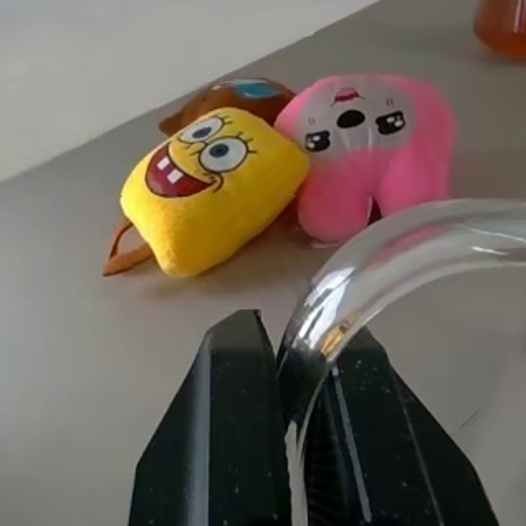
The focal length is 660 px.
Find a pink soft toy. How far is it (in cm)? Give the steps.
Location: (376, 133)
Edge pixels: (311, 165), (456, 129)
Size in the image = sqrt((456 - 311)^2 + (165 - 129)^2) = 149 px
Real size: about 7.5 cm
Depth = focal length * real size / size in the image = 660 * 7.5 / 149 = 33.2 cm
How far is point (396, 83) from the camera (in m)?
0.335
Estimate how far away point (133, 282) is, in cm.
34.7
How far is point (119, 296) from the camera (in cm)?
33.8
